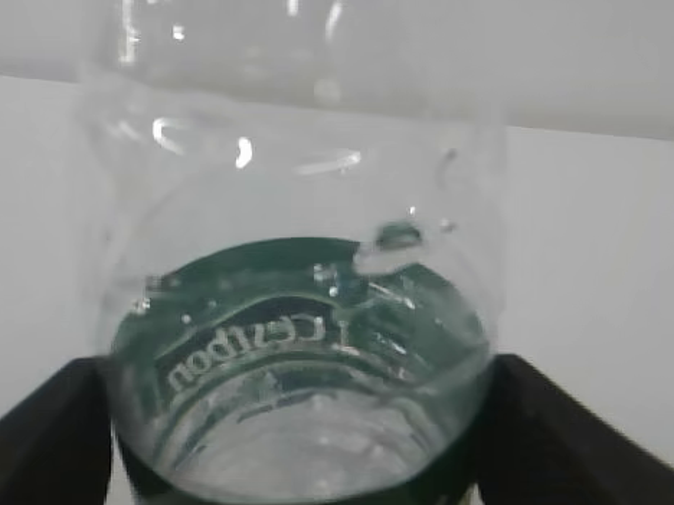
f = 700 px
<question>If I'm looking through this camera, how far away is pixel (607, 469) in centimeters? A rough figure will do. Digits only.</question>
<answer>9</answer>
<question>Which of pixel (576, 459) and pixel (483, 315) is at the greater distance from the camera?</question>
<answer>pixel (483, 315)</answer>
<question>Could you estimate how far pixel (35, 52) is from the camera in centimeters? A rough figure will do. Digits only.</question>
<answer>46</answer>
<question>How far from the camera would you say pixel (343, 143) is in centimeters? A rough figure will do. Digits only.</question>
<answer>36</answer>
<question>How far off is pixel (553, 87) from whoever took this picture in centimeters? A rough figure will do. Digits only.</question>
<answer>38</answer>
